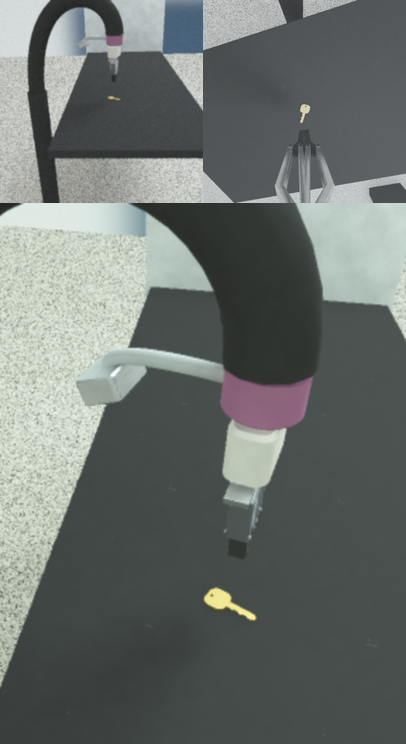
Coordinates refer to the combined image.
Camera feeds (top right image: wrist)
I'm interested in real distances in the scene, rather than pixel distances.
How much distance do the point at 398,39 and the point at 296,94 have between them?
9.79 inches

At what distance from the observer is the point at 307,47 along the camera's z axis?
0.646ft

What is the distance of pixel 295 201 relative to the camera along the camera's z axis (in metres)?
1.94

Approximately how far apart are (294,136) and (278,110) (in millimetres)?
95

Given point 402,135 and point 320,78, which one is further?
point 402,135

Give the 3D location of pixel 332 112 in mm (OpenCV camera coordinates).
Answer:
(78, 30, 252)

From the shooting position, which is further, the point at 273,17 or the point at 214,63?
the point at 273,17

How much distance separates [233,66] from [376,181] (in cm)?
267.8

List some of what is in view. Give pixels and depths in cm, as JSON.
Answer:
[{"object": "key", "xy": [304, 111], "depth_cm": 24.7}]

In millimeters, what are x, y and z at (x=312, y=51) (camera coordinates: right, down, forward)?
(17, -109, 200)

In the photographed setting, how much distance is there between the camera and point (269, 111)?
24.9 centimetres

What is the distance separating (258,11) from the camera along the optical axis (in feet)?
2.78

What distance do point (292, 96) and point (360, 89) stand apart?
0.567ft

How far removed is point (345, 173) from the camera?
0.34 metres

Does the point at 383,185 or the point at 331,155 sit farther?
the point at 383,185

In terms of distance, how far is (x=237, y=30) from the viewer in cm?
89.7

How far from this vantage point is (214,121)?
258 millimetres

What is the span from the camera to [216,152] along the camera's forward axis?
0.30 m
